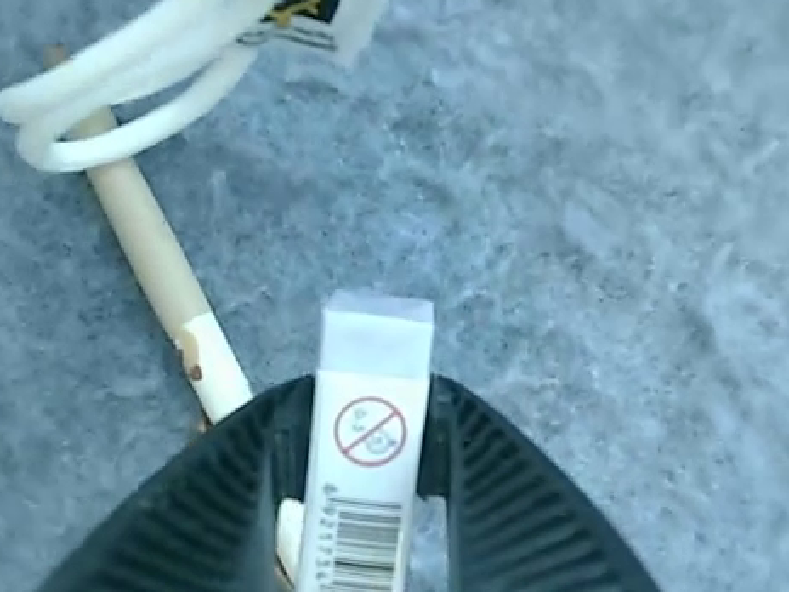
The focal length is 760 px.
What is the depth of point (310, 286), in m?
0.171
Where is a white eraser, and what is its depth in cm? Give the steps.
Location: (366, 497)
Endpoints: (307, 472), (415, 485)
Apparent size = sqrt((415 - 307)**2 + (485 - 472)**2) = 109 px
Real size ~ 1.5 cm
Distance from the camera = focal length * real size / apparent size = 760 * 1.5 / 109 = 10.5 cm
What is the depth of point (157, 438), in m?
0.170
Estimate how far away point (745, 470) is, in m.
0.167
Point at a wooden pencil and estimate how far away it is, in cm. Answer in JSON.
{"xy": [155, 264], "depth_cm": 16.4}
